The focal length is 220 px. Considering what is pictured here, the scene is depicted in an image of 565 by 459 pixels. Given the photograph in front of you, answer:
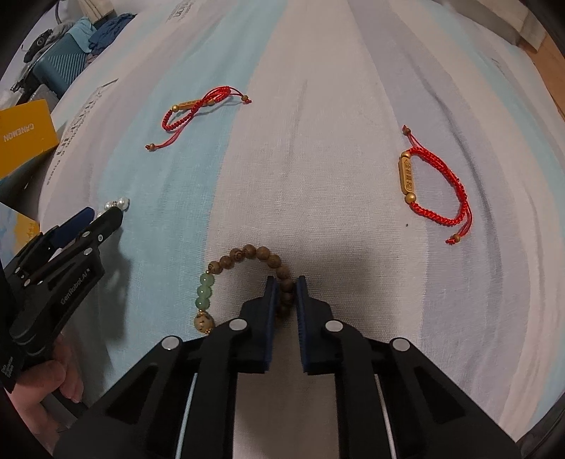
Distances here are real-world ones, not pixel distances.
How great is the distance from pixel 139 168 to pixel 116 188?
3.2cm

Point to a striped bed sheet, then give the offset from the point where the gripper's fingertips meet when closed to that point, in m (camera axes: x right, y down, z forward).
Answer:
[317,159], offset (0.020, -0.088, 0.022)

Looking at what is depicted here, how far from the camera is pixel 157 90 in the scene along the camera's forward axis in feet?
0.678

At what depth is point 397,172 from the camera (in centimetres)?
14.5

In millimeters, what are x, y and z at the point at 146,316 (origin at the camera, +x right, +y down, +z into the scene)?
(-101, 62, 122)

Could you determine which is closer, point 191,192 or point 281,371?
point 281,371

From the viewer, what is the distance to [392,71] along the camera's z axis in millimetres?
195

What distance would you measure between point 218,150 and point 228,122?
1.29 inches

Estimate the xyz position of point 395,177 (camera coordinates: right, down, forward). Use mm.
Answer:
(79, -39, 143)

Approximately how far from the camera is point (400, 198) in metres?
0.138

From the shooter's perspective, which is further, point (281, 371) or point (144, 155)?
point (144, 155)

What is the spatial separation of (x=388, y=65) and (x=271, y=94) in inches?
6.70

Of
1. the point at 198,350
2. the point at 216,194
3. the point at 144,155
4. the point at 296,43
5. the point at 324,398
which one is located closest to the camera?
the point at 198,350

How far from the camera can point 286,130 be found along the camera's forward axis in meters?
0.161

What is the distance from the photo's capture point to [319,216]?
137 millimetres

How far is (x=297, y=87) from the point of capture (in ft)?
0.598

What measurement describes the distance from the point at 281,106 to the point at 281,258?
13.4cm

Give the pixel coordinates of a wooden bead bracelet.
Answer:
(244, 252)

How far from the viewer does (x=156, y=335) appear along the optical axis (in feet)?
0.388
